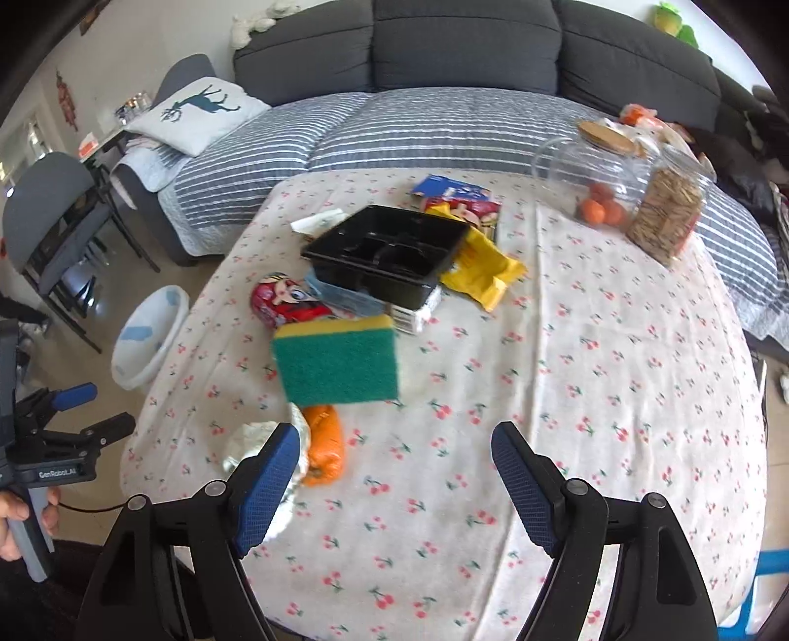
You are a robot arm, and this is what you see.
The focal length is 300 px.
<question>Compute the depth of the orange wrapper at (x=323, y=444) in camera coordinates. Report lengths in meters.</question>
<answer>It's roughly 0.205 m from the lens.</answer>
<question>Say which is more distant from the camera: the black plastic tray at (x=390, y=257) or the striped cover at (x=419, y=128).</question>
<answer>It's the striped cover.</answer>
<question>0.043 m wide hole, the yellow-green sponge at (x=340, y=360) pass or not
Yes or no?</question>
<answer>No</answer>
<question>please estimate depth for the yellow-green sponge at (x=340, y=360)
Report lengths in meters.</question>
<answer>It's about 0.208 m away.</answer>
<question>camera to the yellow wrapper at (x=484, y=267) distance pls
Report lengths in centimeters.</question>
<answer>Somewhere near 27.3 cm.</answer>
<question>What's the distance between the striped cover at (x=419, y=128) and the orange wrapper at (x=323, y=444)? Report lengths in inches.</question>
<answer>Best guess: 20.3 in.</answer>
